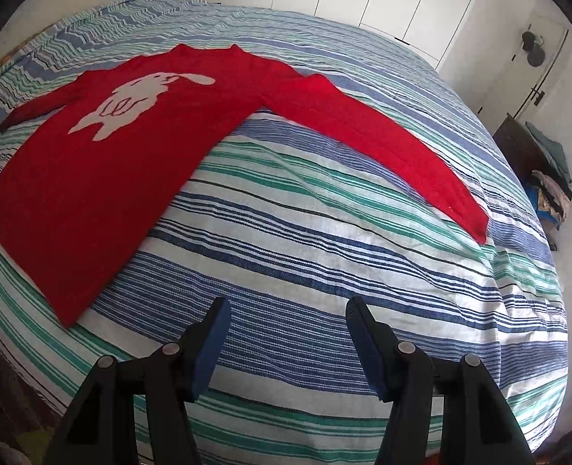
Operator: Give me the depth of the surface at <159, 168>. Answer in cm. Use a full sentence.
Robot: The picture puts the surface at <159, 168> at a depth of 18.4 cm.
Operator: How far apart are the surface at <168, 273> and the surface at <205, 67> in real space, point to point in cm? Use a full sentence.
Robot: The estimated distance from the surface at <205, 67> to the surface at <168, 273> is 36.5 cm.
Operator: Is the surface at <168, 273> nearer the camera than the surface at <394, 204>, or is it the reverse? Use a full sentence.
Robot: Comparing the surface at <168, 273> and the surface at <394, 204>, the smaller distance from the camera belongs to the surface at <168, 273>.
Operator: Give me the depth of the surface at <205, 67>. Answer in cm. Use a full sentence.
Robot: Along the camera's viewing axis, the surface at <205, 67> is 31.9 cm out.
Operator: How far away does the surface at <310, 133> sit from the point where this was shot in cm? Use a full sentence.
Robot: The surface at <310, 133> is at a depth of 24.9 cm.
Operator: Range to the surface at <457, 220> in cm? Use a full sentence.
Robot: The surface at <457, 220> lies at roughly 22.1 cm from the camera.
